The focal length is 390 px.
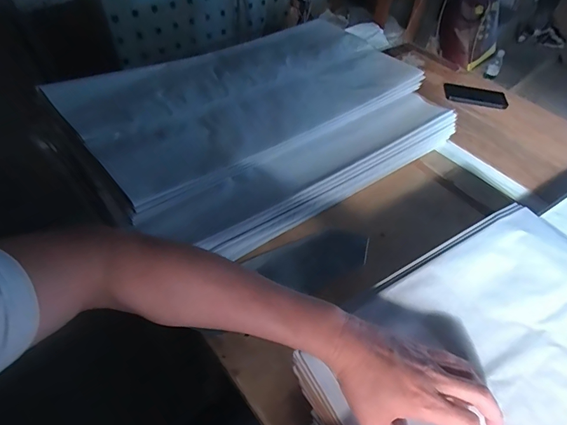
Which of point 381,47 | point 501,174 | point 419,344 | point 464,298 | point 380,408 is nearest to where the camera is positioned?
point 380,408

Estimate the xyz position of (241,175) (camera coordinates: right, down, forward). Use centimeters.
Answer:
(-7.0, -6.3, 65.4)

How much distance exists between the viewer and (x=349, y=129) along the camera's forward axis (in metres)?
0.759

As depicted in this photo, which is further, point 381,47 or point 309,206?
point 381,47

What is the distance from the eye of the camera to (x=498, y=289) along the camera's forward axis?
0.445 metres

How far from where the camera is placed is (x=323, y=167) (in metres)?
0.730

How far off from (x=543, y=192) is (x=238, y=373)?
0.792 metres

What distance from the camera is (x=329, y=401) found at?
1.320 feet

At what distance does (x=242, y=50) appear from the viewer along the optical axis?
85.6 cm

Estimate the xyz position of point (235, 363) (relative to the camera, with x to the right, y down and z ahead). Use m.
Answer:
(-0.064, 0.201, 0.513)

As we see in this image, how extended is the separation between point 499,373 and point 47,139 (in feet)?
2.897

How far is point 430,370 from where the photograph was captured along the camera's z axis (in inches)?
13.26

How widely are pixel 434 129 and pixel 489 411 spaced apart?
0.596 m

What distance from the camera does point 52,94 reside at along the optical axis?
0.706m

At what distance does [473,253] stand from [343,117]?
0.399 metres

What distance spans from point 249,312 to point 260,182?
35.6cm

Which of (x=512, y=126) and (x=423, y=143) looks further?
(x=512, y=126)

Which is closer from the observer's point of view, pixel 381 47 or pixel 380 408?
pixel 380 408

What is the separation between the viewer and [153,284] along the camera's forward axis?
34.0cm

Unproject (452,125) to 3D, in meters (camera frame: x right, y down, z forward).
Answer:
(0.367, -0.189, 0.837)

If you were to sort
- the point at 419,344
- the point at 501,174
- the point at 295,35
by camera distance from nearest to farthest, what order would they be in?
the point at 419,344
the point at 501,174
the point at 295,35

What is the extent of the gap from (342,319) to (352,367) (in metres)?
0.043

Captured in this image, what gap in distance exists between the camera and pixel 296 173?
2.336 ft
